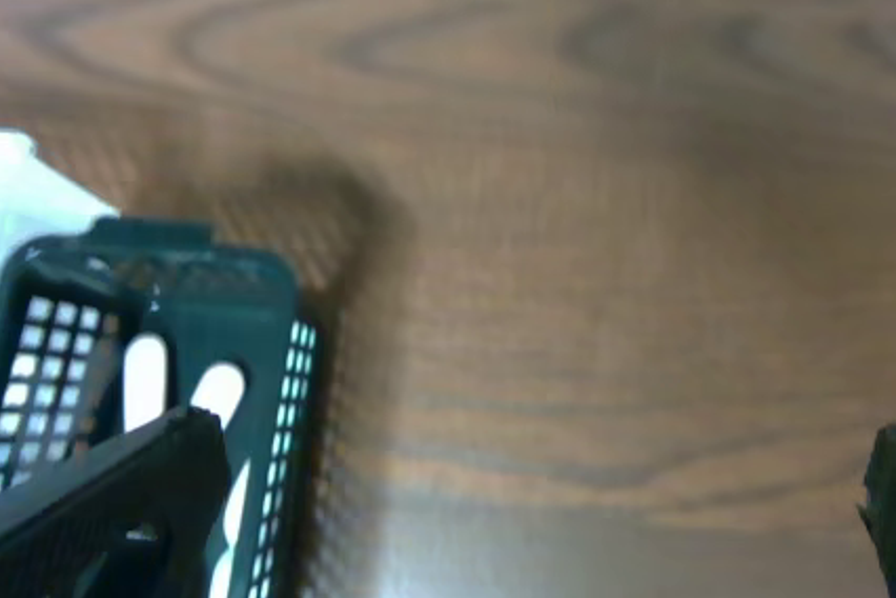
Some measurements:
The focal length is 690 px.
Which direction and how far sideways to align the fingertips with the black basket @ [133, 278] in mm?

198 mm to the left.

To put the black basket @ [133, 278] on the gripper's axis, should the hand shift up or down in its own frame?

Down.

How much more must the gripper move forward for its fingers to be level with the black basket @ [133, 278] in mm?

Approx. 213 mm.

